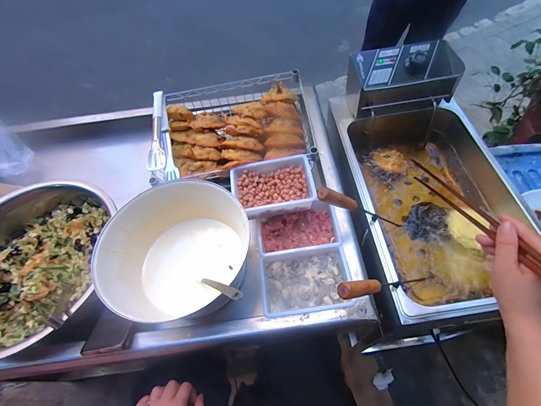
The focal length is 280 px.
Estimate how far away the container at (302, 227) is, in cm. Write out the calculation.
Opposite edges: (261, 237), (333, 224)
Physical span ≈ 16.0 cm
Apparent span = √((333 − 261)² + (237 − 224)²) = 73 px
Distance = focal length × physical span / apparent span = 280 × 16.0 / 73 = 61.4 cm
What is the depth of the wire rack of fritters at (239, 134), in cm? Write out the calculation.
Opposite edges: (147, 159), (312, 133)
Physical span ≈ 43.2 cm
Apparent span = √((312 − 147)² + (159 − 133)²) = 167 px
Distance = focal length × physical span / apparent span = 280 × 43.2 / 167 = 72.4 cm
